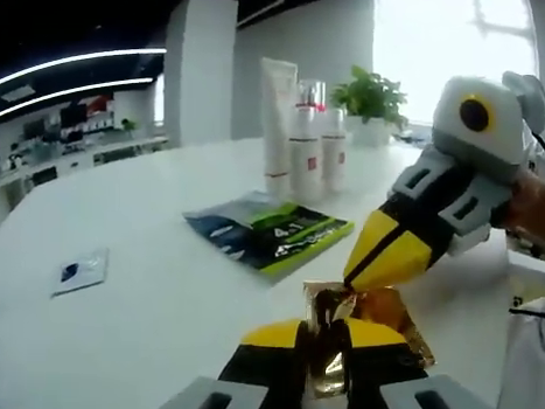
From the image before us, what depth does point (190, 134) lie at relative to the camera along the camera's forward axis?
2654 millimetres

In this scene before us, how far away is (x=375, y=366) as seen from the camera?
2.47 inches

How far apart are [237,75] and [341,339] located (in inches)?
154.70

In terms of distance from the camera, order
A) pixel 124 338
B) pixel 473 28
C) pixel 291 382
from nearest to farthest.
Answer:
pixel 291 382
pixel 124 338
pixel 473 28

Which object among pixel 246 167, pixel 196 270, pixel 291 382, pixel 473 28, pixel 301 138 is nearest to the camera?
pixel 291 382

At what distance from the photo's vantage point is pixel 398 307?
12.3 centimetres

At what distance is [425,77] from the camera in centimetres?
182.5

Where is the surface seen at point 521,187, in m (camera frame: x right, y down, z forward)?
(0.181, -0.014, 0.113)

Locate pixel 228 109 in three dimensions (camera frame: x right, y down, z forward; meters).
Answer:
(-0.578, -1.154, 2.863)

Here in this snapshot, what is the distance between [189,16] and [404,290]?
312.8 cm

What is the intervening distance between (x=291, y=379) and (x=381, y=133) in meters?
1.075

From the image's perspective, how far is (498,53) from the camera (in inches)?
47.19

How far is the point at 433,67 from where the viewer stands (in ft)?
5.681

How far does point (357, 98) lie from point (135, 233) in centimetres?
99.5

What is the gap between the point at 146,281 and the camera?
0.546 feet

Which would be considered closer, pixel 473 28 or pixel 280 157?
pixel 280 157

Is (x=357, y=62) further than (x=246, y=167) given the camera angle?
Yes

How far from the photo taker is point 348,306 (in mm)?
121

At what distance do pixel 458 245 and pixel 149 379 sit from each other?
0.181 metres

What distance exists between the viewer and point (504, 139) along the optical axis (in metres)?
0.099

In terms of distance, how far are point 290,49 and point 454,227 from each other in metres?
3.244

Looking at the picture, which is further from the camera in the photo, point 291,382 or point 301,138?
point 301,138

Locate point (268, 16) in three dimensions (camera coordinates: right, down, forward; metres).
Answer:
(-0.186, -2.609, 2.754)
